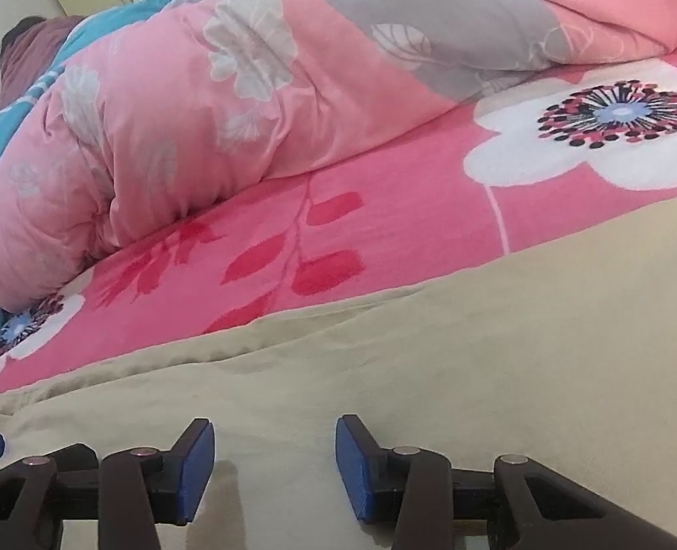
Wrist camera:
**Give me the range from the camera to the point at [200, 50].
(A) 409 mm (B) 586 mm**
A

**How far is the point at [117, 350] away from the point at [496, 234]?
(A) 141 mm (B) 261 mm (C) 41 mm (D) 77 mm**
B

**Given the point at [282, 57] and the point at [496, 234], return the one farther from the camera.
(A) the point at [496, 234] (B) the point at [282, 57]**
B

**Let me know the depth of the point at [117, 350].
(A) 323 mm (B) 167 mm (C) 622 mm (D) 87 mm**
A

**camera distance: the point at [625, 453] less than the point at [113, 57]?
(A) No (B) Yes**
B

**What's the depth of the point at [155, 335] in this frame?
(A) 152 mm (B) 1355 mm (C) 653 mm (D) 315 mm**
D

